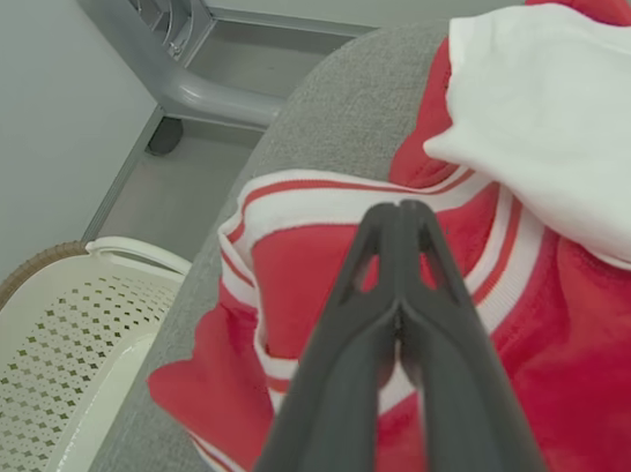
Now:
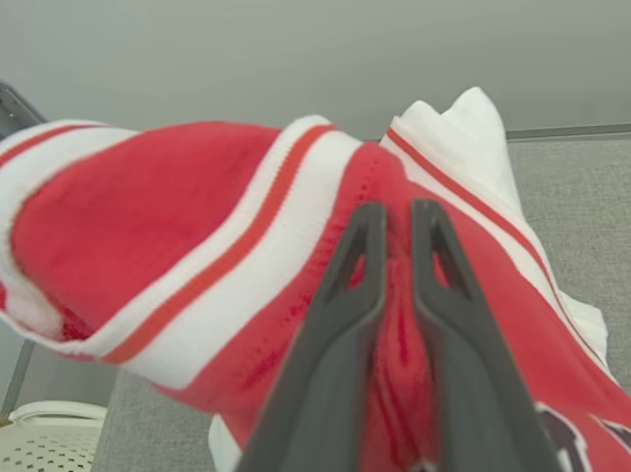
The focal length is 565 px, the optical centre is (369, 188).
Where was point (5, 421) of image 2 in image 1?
[81, 250]
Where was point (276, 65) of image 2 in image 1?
out of view
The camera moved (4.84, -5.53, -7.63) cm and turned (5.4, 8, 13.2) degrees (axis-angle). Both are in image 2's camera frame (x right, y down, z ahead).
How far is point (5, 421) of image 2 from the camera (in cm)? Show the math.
In image 1: (81, 250)
Lens distortion: too large to triangulate
Estimated depth ≈ 51.6 cm
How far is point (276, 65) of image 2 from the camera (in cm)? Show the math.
In image 1: out of view, so can't triangulate
Estimated depth ≈ 61.5 cm
